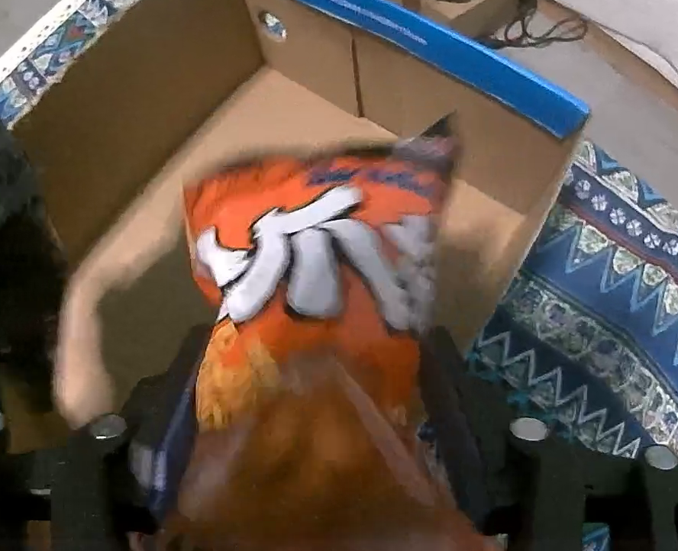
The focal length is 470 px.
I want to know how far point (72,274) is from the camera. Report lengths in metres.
0.283 metres
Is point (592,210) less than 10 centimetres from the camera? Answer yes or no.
no
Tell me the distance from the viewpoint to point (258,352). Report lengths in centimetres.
10.1 centimetres
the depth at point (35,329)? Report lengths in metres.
0.138 metres
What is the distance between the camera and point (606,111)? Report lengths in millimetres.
670 millimetres
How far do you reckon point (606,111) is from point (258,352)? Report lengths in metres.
0.792 metres
